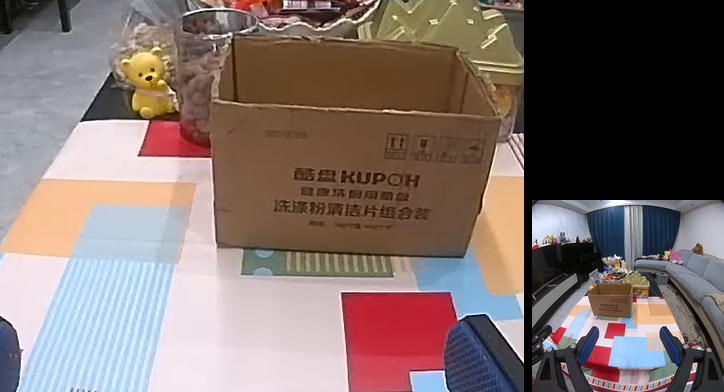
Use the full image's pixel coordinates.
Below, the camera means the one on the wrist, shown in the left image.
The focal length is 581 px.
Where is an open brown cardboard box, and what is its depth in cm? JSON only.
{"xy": [352, 150], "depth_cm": 44.5}
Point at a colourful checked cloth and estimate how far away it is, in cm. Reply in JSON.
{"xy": [287, 370], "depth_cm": 40.8}
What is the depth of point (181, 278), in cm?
49.2
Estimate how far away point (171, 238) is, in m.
0.54
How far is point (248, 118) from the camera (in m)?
0.44
